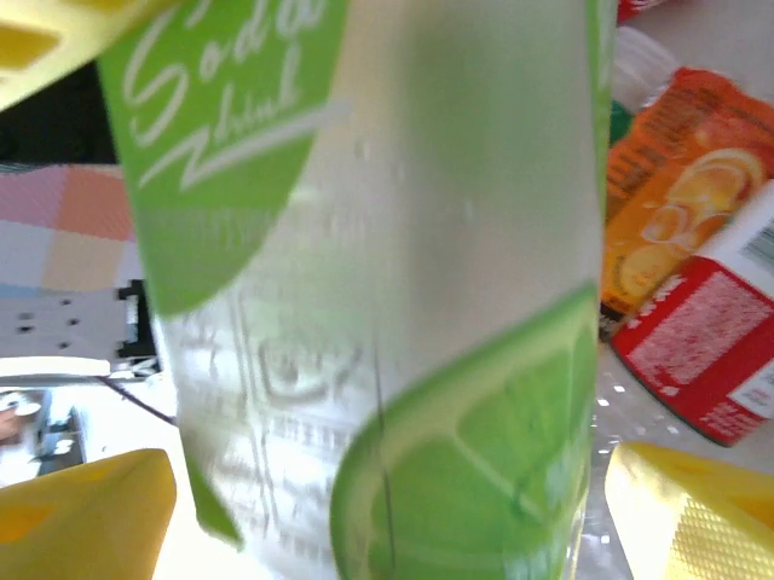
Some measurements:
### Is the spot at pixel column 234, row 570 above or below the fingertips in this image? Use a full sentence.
In the image, the spot at pixel column 234, row 570 is below the fingertips.

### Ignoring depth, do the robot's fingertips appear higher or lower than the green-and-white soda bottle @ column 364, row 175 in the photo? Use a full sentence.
The robot's fingertips are lower in the photo.

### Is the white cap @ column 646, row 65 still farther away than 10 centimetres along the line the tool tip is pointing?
yep

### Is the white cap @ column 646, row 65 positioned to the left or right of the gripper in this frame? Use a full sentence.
In the photo, the white cap @ column 646, row 65 is found to the right of the gripper.

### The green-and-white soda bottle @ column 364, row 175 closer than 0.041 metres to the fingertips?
nope

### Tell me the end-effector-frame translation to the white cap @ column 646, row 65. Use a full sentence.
In gripper coordinates, the offset from the fingertips to the white cap @ column 646, row 65 is 12.3 centimetres to the right, 7.0 centimetres up and 18.0 centimetres forward.

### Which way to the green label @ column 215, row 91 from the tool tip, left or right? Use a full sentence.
To center on the green label @ column 215, row 91, the arm must translate left.

